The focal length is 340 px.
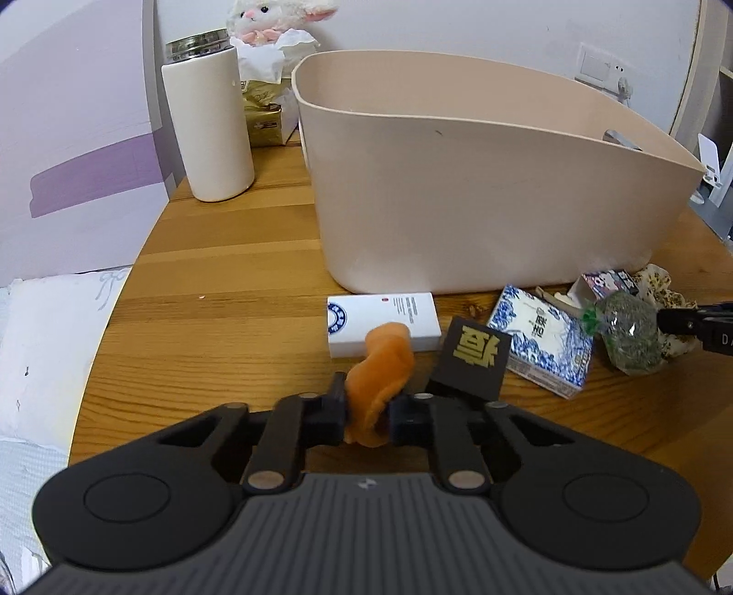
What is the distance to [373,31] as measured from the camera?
439mm

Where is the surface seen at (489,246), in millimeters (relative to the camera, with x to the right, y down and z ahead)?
(64, -27, 170)

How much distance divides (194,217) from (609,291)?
1.084 feet

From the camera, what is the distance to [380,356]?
5.20 inches

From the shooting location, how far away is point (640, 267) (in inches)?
8.46

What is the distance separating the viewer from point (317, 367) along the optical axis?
17.8cm

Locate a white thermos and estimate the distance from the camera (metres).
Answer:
[209, 124], 0.227 metres

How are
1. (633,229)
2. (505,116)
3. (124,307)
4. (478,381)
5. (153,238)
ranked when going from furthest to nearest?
1. (505,116)
2. (153,238)
3. (124,307)
4. (633,229)
5. (478,381)

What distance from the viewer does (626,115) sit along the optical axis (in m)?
0.219

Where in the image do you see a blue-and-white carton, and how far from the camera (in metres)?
[541, 343], 0.163 metres

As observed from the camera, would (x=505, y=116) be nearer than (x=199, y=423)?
No

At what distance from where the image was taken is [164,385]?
165mm

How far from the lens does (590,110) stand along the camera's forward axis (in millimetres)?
260

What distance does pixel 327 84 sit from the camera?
250mm

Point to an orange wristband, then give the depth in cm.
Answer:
(380,366), 12.8 cm

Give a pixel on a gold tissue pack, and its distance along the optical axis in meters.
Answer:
(264, 121), 0.334 meters

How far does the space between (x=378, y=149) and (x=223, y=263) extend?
0.155 metres

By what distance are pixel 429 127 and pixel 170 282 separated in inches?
7.91

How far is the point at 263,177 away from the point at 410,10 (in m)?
0.410

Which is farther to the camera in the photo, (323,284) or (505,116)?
(505,116)

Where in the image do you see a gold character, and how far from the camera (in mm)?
[472, 362], 145 mm

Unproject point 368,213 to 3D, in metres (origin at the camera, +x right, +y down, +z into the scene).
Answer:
(0.000, -0.038, 0.149)

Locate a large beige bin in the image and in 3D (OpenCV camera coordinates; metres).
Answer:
(481,183), at (0.049, -0.049, 0.136)
